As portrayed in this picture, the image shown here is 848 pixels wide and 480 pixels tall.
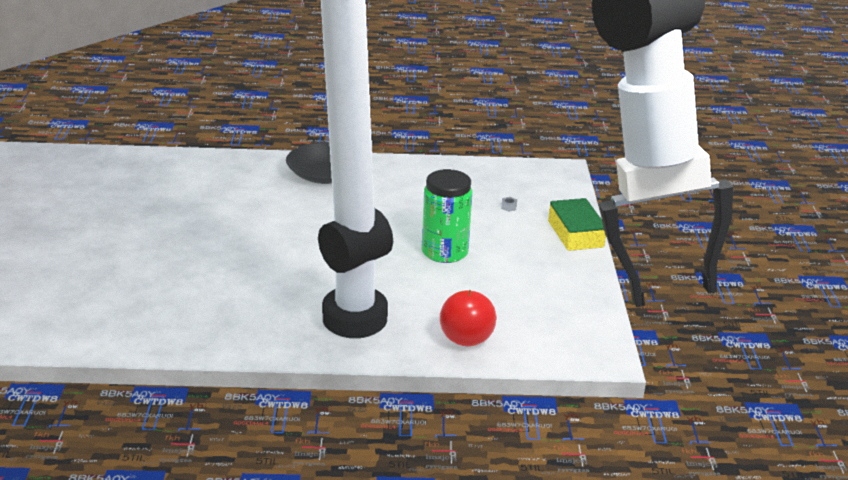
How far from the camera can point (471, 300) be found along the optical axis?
160.4 centimetres

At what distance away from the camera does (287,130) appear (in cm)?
404.6

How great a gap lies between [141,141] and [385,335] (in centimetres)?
249.3

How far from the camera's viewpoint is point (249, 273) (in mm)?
1776

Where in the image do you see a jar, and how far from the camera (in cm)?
[446,216], 177.3 cm

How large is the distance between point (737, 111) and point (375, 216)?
9.888ft

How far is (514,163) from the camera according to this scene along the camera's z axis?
6.969 ft

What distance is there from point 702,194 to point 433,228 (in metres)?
2.15

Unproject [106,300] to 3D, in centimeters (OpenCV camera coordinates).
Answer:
(-45.9, 8.8, 170.0)

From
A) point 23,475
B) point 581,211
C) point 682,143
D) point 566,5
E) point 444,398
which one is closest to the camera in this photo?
point 682,143

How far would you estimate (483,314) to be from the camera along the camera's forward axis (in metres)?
1.60

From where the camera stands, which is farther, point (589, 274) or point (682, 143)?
point (589, 274)

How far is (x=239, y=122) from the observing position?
408.7 centimetres

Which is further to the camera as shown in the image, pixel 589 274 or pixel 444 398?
pixel 444 398

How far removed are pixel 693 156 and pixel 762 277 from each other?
92.06 inches

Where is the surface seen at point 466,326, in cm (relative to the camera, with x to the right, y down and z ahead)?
(5.8, 11.7, 159.2)

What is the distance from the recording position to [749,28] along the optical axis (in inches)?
200.09

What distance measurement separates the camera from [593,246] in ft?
6.14
